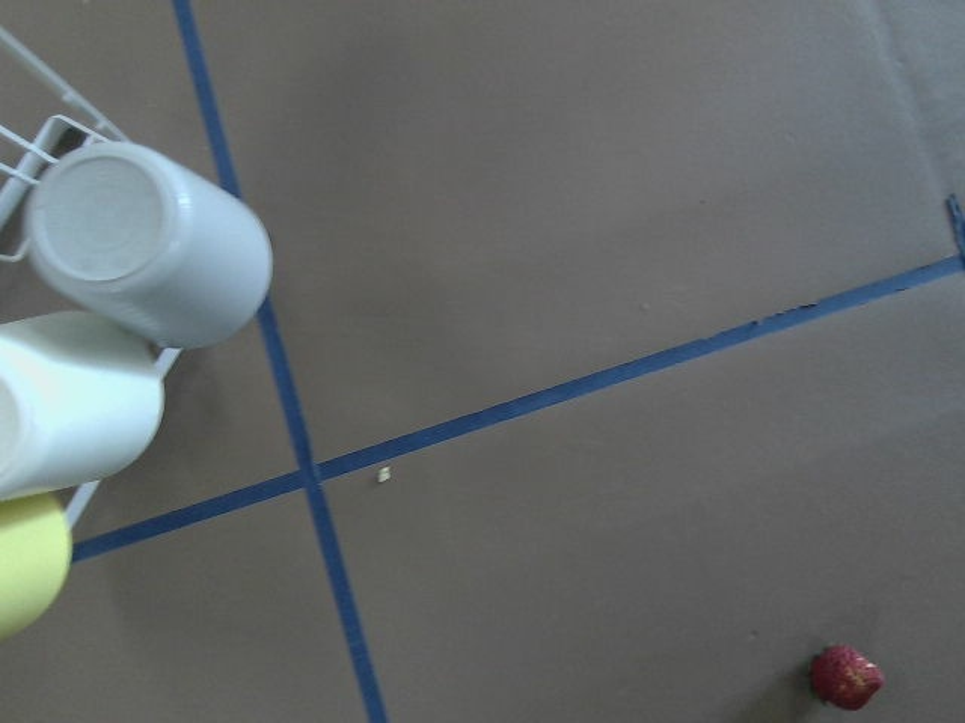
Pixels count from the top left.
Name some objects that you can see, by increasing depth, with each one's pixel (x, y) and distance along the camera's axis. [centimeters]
white mug: [142, 241]; 25.4 cm
white mug: [82, 393]; 25.6 cm
yellow mug: [35, 532]; 28.3 cm
red strawberry: [842, 677]; 36.3 cm
white dish rack: [39, 152]; 37.6 cm

